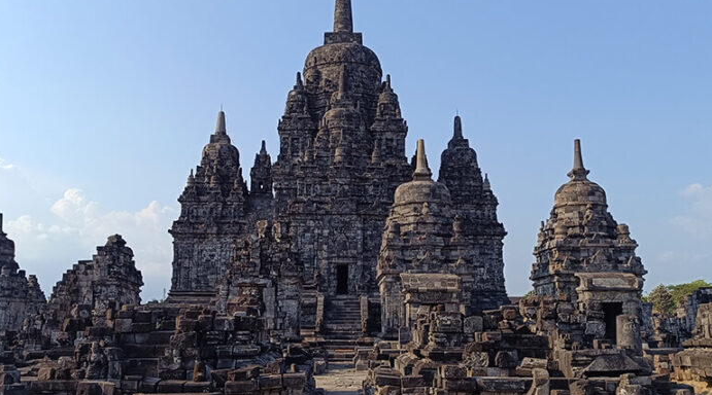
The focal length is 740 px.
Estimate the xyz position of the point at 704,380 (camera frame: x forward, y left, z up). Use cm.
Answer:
(1687, -785, -412)

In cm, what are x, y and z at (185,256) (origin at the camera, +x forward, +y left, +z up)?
(4177, 959, -334)

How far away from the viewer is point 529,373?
12.2 metres

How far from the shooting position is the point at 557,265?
90.2ft

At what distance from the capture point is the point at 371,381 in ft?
47.8

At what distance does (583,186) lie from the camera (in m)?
29.3

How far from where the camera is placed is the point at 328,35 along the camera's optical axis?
4833 centimetres

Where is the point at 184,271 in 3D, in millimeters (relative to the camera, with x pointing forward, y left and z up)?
(41512, 9590, -4128)

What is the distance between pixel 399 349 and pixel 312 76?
97.7ft

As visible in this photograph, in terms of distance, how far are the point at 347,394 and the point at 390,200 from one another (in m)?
23.1

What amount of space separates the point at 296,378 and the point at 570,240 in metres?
18.1

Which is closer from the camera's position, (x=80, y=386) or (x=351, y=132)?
(x=80, y=386)

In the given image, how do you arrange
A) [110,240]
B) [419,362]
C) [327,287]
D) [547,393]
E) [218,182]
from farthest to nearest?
[218,182]
[327,287]
[110,240]
[419,362]
[547,393]

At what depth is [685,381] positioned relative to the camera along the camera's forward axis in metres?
17.5

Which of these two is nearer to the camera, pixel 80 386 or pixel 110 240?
pixel 80 386

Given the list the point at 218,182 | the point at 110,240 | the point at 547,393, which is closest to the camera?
the point at 547,393

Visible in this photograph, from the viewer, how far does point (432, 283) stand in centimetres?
2180

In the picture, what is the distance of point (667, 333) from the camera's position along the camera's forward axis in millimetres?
27544

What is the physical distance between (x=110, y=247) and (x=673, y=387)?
20415mm

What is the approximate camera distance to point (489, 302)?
38172 mm

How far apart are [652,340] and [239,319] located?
17.3 m

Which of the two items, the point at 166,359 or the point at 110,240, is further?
the point at 110,240

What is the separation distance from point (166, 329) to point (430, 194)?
17620mm
